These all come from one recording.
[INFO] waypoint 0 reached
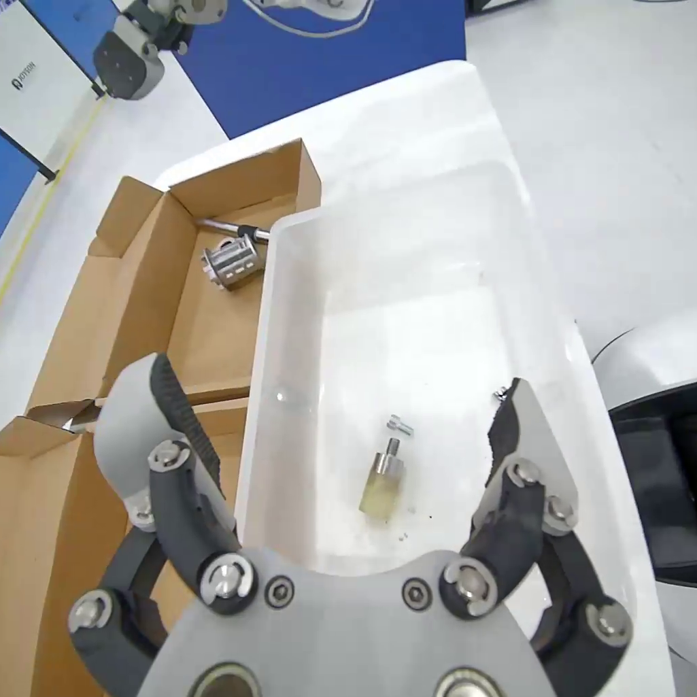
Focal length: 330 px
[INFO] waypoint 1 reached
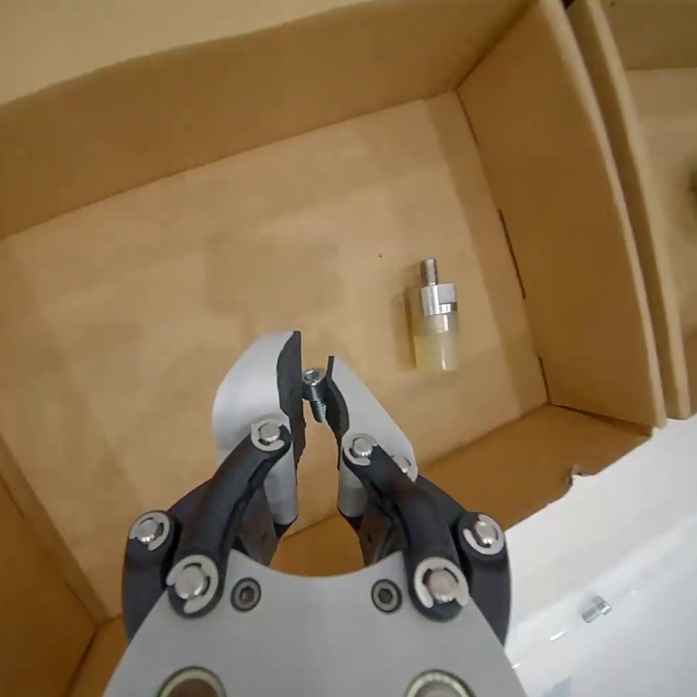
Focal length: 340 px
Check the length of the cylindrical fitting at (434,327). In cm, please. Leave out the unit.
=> 6.1
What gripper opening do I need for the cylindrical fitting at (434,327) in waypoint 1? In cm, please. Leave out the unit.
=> 2.5
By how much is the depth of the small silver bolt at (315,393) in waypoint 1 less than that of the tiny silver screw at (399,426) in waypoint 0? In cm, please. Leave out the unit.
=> 14.5
